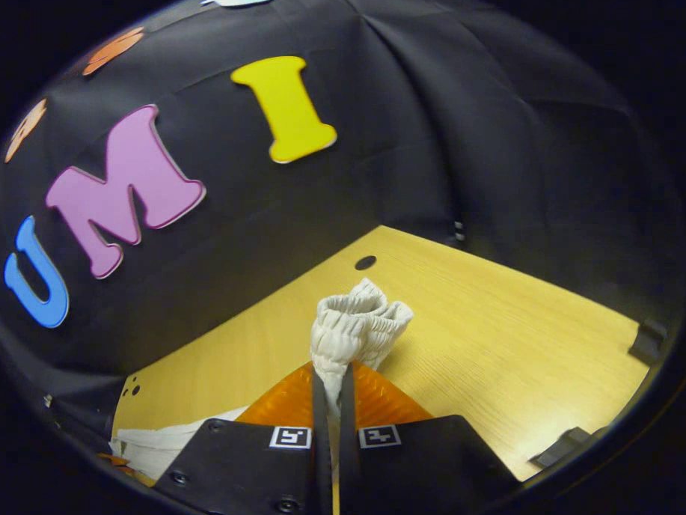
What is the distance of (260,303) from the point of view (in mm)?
559

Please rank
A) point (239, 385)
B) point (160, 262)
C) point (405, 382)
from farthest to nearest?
point (160, 262) → point (239, 385) → point (405, 382)

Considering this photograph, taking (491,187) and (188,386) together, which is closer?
(188,386)

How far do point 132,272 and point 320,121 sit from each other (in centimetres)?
58.9

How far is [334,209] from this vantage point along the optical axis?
585 millimetres

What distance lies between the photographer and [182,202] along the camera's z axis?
0.398 m

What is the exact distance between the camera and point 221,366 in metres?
0.357

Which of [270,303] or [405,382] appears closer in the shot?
[405,382]

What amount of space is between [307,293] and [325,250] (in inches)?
6.75

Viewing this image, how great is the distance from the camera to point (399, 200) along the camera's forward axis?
25.58 inches

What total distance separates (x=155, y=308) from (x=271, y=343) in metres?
0.365

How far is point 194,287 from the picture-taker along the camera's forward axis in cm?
49.4

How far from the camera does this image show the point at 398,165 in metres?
0.603

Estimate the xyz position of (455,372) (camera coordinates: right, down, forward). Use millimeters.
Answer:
(113, 127, 192)

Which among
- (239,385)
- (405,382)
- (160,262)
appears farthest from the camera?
(160,262)

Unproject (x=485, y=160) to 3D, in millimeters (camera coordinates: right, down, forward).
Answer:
(363, -277, 482)

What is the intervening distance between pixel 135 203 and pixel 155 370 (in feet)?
1.634

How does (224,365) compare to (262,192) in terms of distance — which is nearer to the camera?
(224,365)

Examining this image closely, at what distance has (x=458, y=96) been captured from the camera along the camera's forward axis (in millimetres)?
428

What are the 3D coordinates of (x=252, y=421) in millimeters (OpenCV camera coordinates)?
(-35, 74, 69)

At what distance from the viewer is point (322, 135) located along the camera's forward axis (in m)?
0.478

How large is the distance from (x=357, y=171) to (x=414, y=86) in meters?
0.361

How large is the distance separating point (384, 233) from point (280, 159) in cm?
32.7
